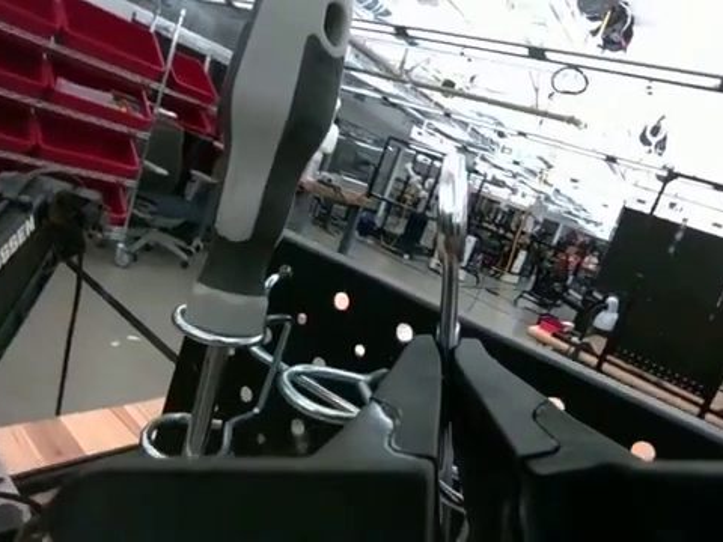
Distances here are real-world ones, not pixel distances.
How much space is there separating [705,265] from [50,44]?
4442 millimetres

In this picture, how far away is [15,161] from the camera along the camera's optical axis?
9.204 ft

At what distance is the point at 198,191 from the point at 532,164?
3.51 metres

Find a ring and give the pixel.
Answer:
[222,339]

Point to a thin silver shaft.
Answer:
(448,256)

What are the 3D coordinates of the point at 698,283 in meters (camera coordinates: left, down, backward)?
(-2.498, 0.096, -3.412)

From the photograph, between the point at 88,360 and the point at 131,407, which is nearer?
the point at 131,407

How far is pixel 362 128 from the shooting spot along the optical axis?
572.9cm

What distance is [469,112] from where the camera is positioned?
5497 mm

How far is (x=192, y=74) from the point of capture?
13.289ft

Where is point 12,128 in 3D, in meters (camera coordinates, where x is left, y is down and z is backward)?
(1.917, -0.784, -2.788)

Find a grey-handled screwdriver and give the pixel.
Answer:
[273, 151]

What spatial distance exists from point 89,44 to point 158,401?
280.8 centimetres

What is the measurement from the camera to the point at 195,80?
4.04 meters

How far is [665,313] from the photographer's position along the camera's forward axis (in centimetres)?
197.5

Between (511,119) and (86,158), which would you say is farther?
(511,119)

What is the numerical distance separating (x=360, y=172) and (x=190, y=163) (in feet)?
7.58

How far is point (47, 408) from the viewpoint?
1.87 m

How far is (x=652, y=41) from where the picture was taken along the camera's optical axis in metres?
3.51

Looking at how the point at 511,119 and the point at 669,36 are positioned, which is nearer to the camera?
the point at 669,36
